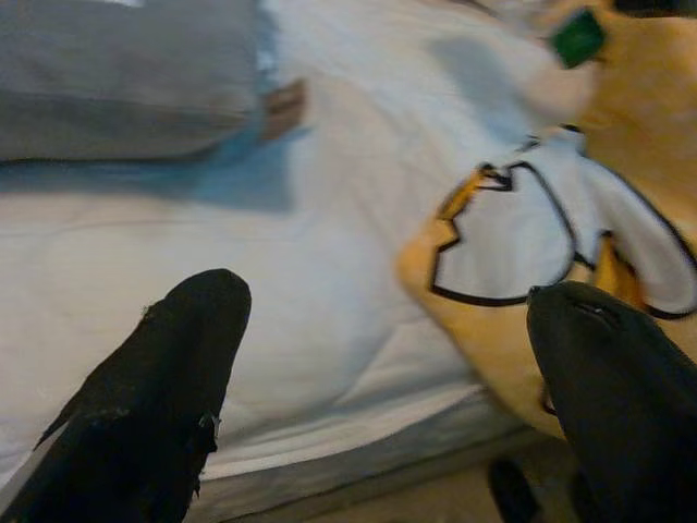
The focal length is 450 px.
In this photo, of pixel (129, 96) and pixel (243, 410), the more distant one is pixel (243, 410).
The z-distance from the camera to pixel (221, 161) is 13.8 inches.
The range from the camera to pixel (327, 94) is 15.7 inches.
Pixel (374, 74) is at a depth of 16.4 inches.
Pixel (494, 499) sits 32.1 inches from the camera.
The distance from the camera to pixel (314, 387) comes out to 11.9 inches.
Pixel (374, 74) and pixel (327, 94) are 2.1 inches apart.
